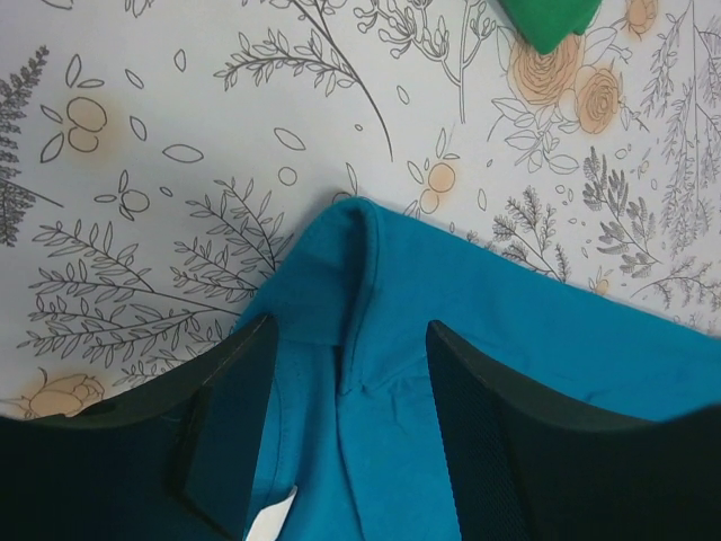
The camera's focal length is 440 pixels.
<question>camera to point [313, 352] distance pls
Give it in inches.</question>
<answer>Roughly 6.6 in.</answer>
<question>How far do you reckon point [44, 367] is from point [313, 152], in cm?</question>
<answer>Roughly 10.3 cm.</answer>
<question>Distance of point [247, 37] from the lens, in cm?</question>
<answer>Roughly 12.1 cm.</answer>
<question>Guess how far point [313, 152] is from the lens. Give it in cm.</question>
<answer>Roughly 14.2 cm.</answer>
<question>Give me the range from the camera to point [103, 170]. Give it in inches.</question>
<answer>Roughly 4.6 in.</answer>
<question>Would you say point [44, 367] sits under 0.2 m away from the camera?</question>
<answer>Yes.</answer>
